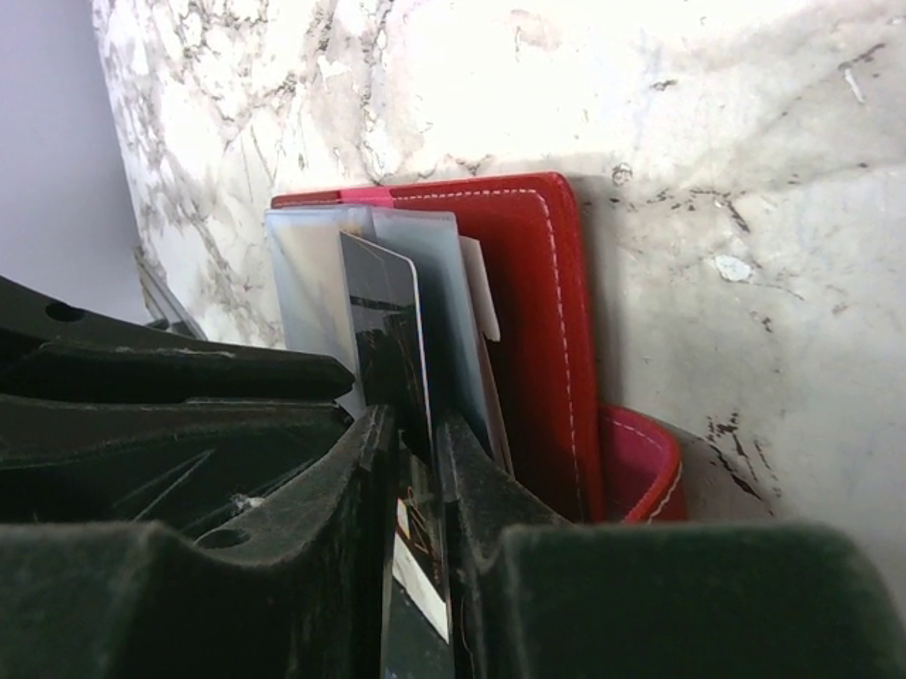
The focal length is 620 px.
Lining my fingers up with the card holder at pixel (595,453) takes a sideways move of 0.034 m to the right.
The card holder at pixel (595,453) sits 0.112 m from the camera.
